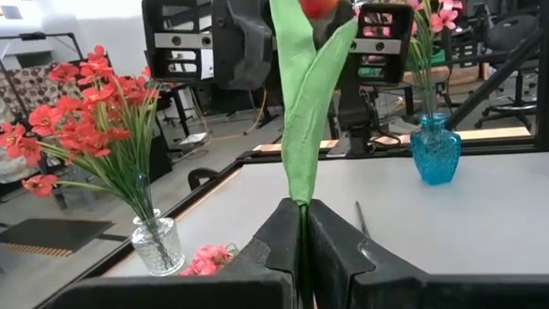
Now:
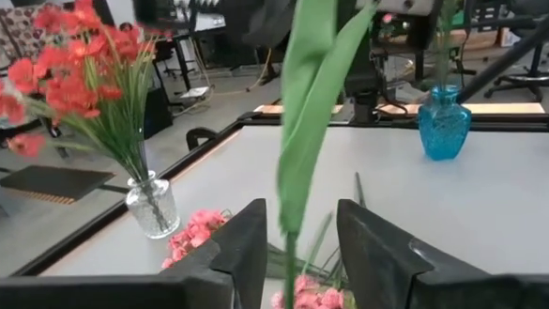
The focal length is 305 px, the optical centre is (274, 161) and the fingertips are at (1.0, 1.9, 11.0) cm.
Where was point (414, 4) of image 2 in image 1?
[384, 46]
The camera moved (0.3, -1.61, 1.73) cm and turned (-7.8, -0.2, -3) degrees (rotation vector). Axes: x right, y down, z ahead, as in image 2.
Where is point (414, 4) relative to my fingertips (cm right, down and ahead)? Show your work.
In image 1: (384, 46)
Lens distortion: too large to triangulate
Depth by eye ≈ 18.2 cm
Right of the camera ≈ 8.5 cm
Down from the camera ≈ -9.5 cm
Offset = (right, down, depth) − fingertips = (8.5, -9.5, 18.2) − (1.0, 1.9, 11.0) = (7.5, -11.4, 7.2) cm
Between the fingers? no
